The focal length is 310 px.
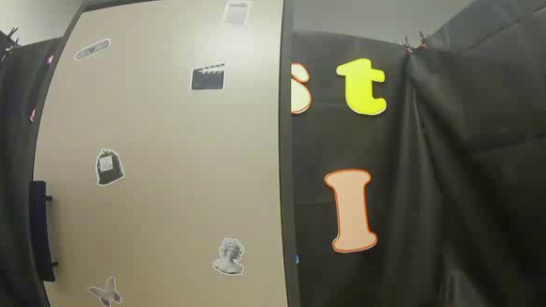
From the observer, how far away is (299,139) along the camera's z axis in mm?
1261

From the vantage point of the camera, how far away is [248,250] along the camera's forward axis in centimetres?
38.1

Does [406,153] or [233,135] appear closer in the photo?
[233,135]

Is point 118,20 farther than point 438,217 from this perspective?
No

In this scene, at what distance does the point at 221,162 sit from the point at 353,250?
0.902 metres

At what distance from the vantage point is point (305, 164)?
1232 millimetres

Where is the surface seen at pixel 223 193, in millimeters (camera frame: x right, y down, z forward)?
(-67, 58, 394)

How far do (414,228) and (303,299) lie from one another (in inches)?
21.70

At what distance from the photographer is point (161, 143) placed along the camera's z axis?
1.292ft

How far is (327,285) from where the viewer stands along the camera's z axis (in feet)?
3.519

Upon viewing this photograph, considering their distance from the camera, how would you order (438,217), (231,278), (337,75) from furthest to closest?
(337,75) > (438,217) > (231,278)

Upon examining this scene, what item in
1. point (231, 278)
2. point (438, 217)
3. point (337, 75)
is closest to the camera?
point (231, 278)

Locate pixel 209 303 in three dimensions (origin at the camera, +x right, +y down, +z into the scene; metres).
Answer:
(-0.096, 0.220, 0.353)

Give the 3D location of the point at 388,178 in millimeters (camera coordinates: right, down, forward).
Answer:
(447, 105, 1108)

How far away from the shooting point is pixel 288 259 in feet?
1.260

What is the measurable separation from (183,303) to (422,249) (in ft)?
3.072

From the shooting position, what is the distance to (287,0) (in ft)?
1.580

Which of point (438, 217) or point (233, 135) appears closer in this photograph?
point (233, 135)

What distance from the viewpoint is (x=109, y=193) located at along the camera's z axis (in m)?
0.366

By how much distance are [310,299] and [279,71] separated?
101.8cm

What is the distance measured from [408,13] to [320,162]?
3.312 feet

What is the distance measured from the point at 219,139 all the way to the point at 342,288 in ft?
3.145

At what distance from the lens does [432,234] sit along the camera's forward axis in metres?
0.971
